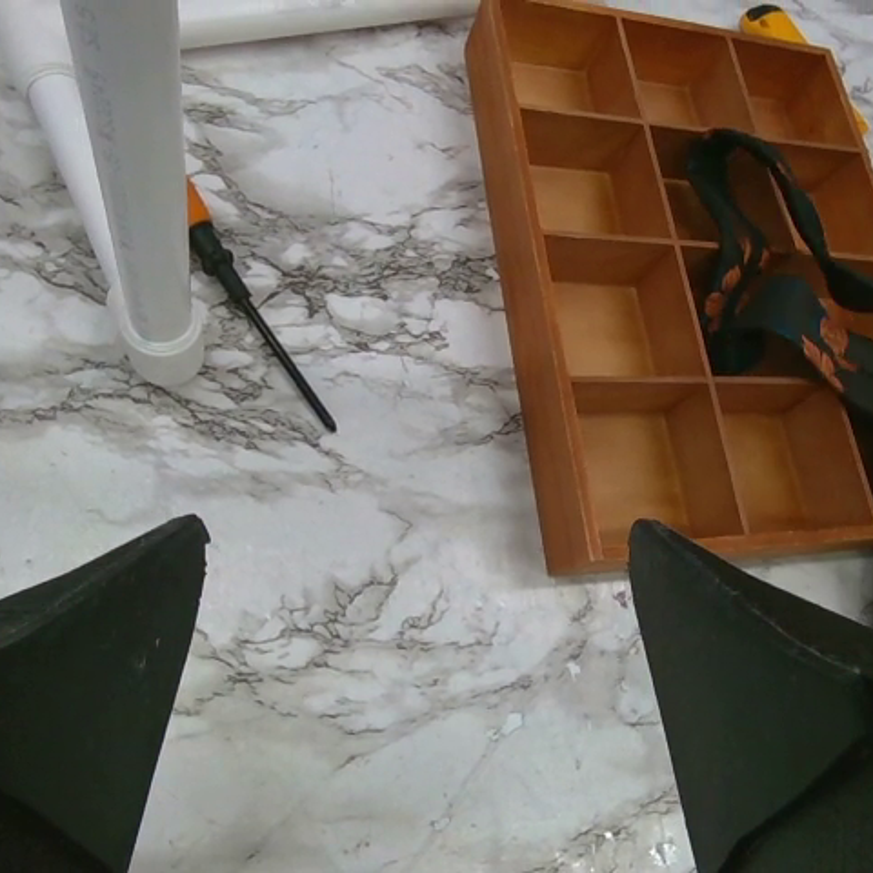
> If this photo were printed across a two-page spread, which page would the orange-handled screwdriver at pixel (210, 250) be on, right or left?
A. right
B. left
B
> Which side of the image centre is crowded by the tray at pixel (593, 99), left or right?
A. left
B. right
B
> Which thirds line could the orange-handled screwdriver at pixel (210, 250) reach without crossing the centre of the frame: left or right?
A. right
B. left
B
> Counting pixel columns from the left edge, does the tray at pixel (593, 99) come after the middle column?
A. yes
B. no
A
